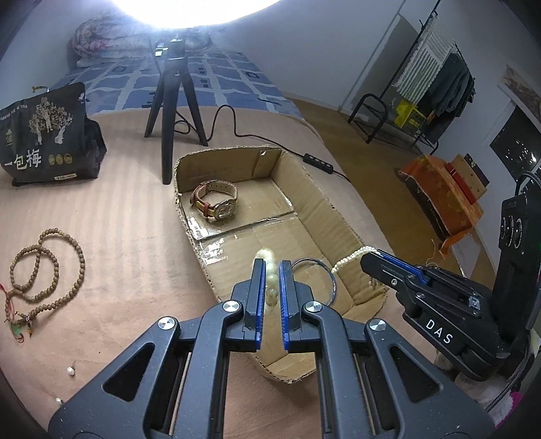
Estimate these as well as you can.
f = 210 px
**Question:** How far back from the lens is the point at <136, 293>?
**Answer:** Approx. 17.4 centimetres

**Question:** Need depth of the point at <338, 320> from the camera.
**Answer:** Approx. 6.8 centimetres

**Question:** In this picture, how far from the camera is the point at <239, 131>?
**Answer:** Approx. 41.3 centimetres

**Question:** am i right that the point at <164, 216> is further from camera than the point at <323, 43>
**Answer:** No

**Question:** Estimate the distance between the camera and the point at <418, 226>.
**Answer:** Approx. 111.5 centimetres

